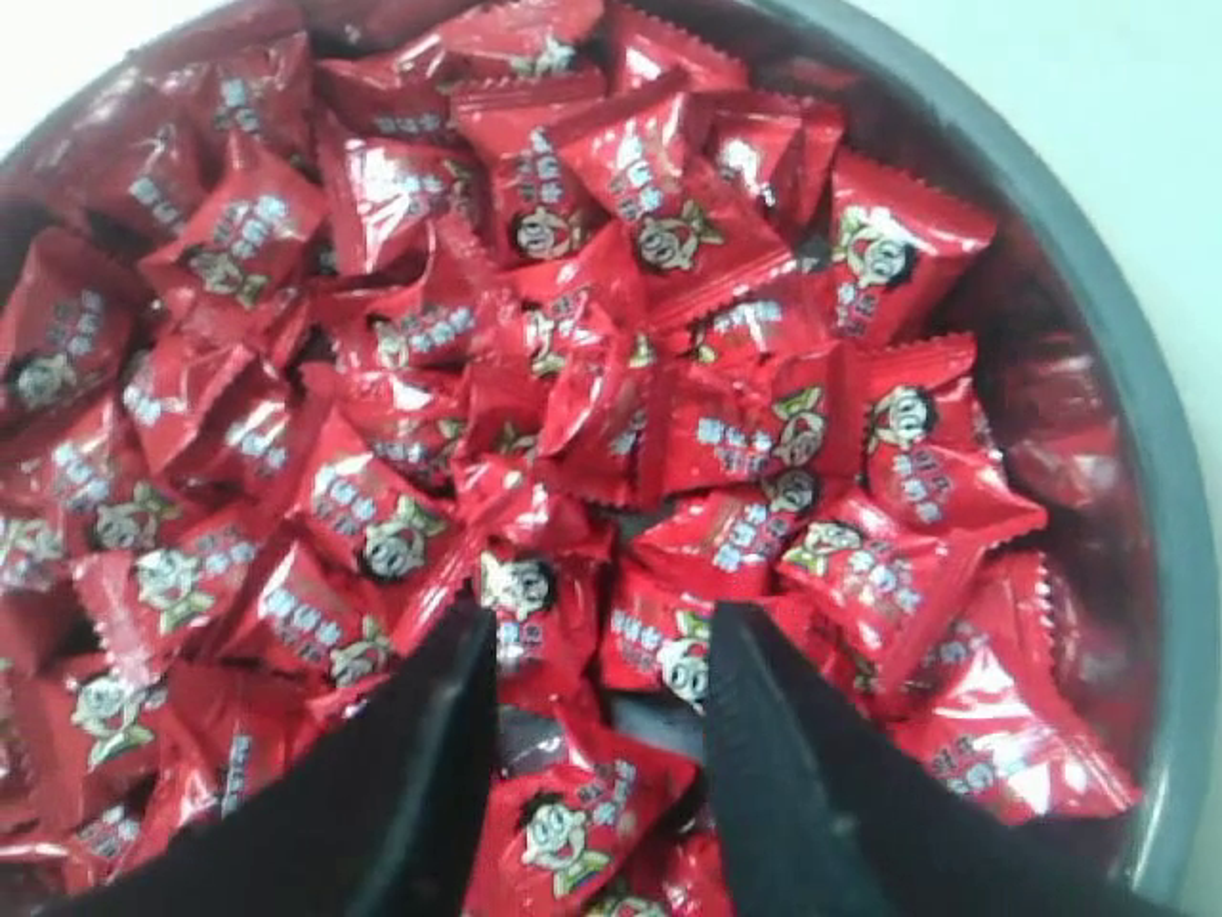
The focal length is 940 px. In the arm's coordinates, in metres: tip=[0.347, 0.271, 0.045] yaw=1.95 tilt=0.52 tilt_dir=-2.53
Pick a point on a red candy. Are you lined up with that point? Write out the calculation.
Red candy: pixel (936, 472)
Spot straight below the gripper: (632, 639)
Error right in the picture ~ 0.053 m
Error up in the picture ~ 0.030 m
Picture right, in the arm's axes = (cos(yaw), sin(yaw)) = (cos(1.95), sin(1.95)) = (-0.370, 0.929)
Picture up, in the arm's axes = (-sin(yaw), cos(yaw)) = (-0.929, -0.370)
Move = error right * picture right + error up * picture up = 0.053 * (-0.370, 0.929) + 0.030 * (-0.929, -0.370) = (-0.047, 0.038) m
Goal = tip + move = (0.347, 0.271) + (-0.047, 0.038) = (0.300, 0.309) m
Distance to move = sqrt((-0.047)**2 + 0.038**2) = 0.060 m
Lined up (within 0.02 m)? 0.060 >= 0.02, so no
